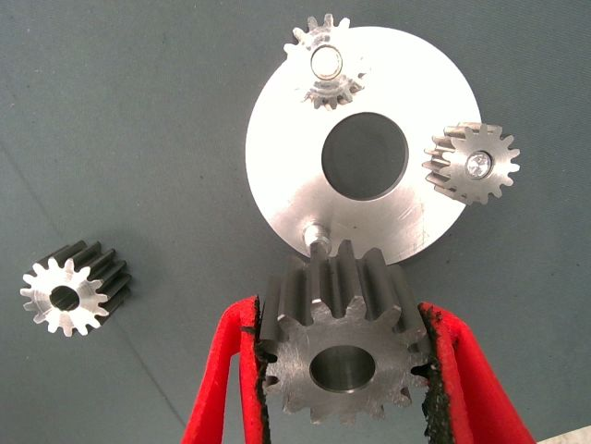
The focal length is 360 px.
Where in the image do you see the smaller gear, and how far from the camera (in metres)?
[343,357], 0.089 metres

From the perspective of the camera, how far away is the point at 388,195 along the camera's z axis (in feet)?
0.712

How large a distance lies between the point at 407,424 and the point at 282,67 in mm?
273

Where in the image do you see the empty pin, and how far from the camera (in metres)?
(318, 234), 0.211 metres

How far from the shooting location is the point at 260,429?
0.067 m

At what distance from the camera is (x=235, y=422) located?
269 mm

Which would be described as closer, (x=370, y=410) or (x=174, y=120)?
(x=370, y=410)

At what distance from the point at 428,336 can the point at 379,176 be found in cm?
15.1

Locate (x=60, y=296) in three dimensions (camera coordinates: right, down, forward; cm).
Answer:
(-14.2, 4.1, 21.1)

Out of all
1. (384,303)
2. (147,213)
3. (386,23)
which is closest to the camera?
(384,303)

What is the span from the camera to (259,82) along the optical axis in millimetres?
205

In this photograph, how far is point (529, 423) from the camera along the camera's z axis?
0.283 meters

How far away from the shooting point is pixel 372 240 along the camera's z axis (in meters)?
0.225

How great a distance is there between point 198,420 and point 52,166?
213 millimetres

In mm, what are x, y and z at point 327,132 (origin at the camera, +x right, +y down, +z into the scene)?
(15, -54, 207)

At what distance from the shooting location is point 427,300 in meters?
0.246

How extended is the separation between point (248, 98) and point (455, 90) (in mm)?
117

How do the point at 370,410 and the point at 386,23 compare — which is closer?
the point at 370,410

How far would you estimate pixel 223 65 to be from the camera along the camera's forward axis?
0.665 ft
